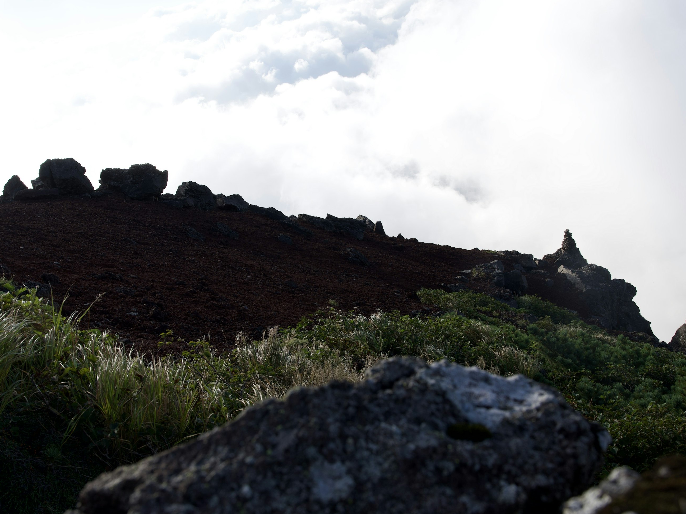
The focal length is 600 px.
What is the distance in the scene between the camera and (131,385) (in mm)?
4721

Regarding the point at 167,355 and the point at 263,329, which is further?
the point at 263,329

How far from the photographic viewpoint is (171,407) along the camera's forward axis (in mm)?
4670

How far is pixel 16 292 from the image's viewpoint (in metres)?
6.30

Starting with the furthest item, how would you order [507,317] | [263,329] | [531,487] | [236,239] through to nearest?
[236,239] → [507,317] → [263,329] → [531,487]

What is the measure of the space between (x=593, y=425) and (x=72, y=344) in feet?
15.2

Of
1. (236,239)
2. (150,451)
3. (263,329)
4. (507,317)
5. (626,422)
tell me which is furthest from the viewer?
(236,239)

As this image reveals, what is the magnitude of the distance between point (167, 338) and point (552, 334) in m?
7.12

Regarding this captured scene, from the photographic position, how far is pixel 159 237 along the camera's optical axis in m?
15.9

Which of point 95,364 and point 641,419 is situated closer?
point 95,364

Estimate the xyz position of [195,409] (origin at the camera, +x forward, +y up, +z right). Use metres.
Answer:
(4.90, -1.27, -1.23)

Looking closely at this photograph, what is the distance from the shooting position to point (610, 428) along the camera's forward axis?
223 inches

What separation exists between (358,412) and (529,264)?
24335 mm

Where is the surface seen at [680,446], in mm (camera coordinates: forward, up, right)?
(5491, -1716, 3036)

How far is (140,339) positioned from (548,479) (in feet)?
22.6

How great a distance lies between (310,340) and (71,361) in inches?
155

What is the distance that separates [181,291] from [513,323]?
7.12 meters

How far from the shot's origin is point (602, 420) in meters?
6.20

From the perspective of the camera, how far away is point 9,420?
4.04 meters

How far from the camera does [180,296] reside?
1076 centimetres

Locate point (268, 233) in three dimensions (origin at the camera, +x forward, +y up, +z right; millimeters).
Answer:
(20131, 794, -2556)

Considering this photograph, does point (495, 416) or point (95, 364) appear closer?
point (495, 416)

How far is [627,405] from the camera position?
753 centimetres
